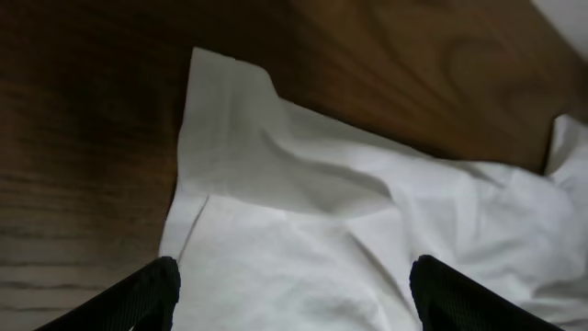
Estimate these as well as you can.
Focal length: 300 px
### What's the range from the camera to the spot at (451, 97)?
around 0.258 metres

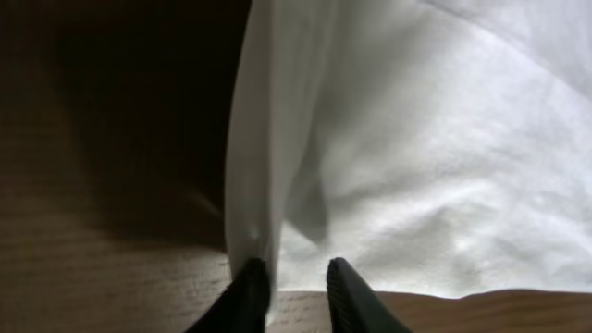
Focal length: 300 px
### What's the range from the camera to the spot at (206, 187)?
around 0.090 metres

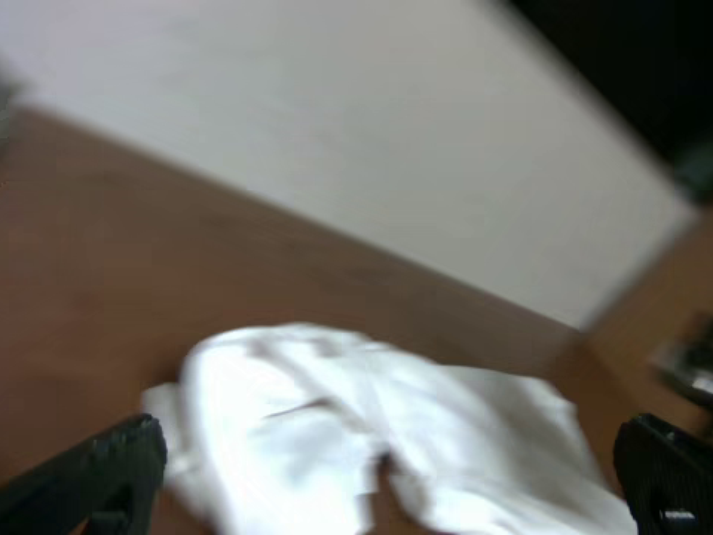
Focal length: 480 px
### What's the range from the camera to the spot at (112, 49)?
around 0.502 metres

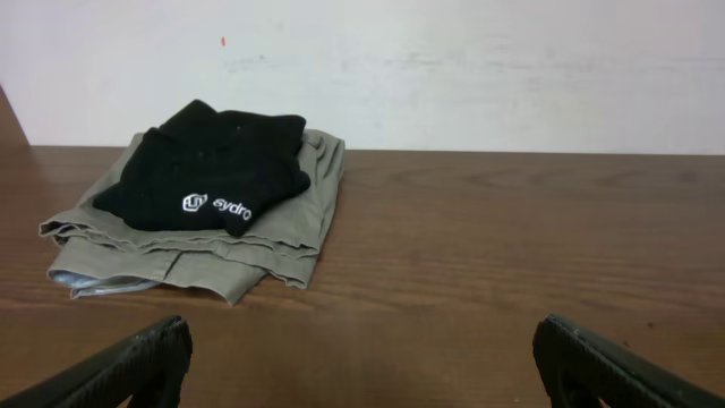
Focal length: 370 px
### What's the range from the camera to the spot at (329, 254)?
around 0.386 metres

